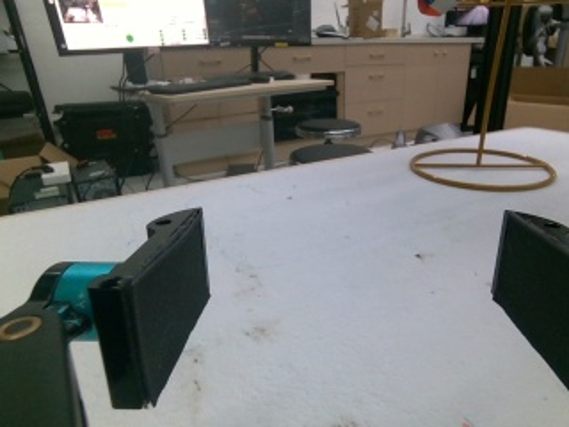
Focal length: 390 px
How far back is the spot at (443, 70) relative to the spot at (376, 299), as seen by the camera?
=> 308 centimeters.
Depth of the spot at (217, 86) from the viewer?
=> 156 centimeters.
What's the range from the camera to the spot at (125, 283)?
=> 7 centimeters.
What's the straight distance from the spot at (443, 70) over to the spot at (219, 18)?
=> 231 centimeters.
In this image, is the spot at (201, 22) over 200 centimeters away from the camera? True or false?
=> False.
